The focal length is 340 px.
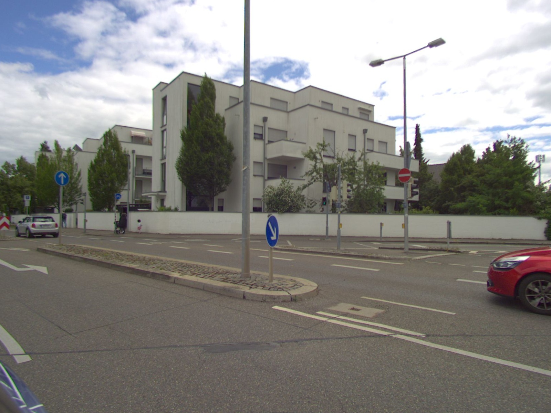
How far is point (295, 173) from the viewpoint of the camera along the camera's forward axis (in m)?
28.3

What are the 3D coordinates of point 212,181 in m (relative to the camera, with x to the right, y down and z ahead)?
(-4.47, -1.75, 24.69)

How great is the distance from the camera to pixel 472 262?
11.2 metres

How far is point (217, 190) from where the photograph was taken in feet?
93.5

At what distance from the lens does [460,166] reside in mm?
33160

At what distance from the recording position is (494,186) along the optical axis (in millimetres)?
27572

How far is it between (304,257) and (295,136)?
17845 millimetres

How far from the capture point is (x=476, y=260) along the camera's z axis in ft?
39.6

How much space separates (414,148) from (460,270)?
148ft

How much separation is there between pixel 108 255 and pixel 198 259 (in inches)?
106

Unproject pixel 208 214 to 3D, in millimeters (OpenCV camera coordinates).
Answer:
(-4738, 583, 24517)

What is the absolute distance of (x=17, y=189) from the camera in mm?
46649

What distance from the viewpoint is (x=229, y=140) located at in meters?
28.3

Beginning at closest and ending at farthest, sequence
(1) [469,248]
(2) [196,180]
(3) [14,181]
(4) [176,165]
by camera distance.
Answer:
(1) [469,248]
(2) [196,180]
(4) [176,165]
(3) [14,181]

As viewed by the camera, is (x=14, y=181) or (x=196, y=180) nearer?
(x=196, y=180)

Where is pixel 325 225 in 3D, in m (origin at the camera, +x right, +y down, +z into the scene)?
(3.50, 1.28, 23.91)

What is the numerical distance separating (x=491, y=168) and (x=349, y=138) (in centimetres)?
1115

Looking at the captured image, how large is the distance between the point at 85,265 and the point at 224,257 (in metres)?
4.22

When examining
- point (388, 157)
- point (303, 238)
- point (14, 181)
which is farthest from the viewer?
point (14, 181)

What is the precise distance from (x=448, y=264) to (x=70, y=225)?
38294mm

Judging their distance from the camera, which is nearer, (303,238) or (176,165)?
(303,238)

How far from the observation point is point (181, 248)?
15061mm

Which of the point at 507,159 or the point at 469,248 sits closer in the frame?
the point at 469,248
